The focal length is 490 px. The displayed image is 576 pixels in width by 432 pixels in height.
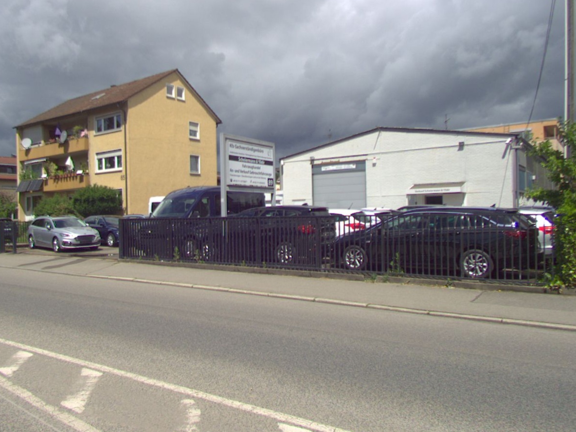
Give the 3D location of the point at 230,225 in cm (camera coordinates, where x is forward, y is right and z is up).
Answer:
(1387, -167, -27)

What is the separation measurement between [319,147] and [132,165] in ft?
43.2

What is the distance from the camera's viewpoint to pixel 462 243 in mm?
10576

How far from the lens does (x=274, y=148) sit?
626 inches

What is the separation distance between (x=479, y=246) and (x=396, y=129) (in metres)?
22.8

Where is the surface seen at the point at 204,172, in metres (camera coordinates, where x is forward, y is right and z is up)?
(39.26, -6.87, 3.47)

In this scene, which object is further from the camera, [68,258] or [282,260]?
[68,258]

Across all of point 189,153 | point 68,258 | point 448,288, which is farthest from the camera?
point 189,153

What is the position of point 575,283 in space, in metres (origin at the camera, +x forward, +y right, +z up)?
(9.03, 4.82, -1.11)

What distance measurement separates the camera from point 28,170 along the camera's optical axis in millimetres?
39903

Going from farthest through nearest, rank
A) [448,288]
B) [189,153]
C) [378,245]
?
[189,153] → [378,245] → [448,288]

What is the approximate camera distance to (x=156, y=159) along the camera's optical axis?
113 ft

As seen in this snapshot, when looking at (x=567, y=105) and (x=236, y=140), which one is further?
(x=236, y=140)

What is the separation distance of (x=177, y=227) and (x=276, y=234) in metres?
3.33

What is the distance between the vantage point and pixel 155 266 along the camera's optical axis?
547 inches

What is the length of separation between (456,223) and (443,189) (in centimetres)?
1991

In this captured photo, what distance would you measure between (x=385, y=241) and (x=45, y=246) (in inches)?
612

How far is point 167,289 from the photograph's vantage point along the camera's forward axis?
10.2 m

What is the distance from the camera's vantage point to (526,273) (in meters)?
11.2

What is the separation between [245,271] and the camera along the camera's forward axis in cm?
1236

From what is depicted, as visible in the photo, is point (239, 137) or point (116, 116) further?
point (116, 116)

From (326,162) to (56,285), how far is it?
2556cm

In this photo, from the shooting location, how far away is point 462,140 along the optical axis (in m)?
30.0
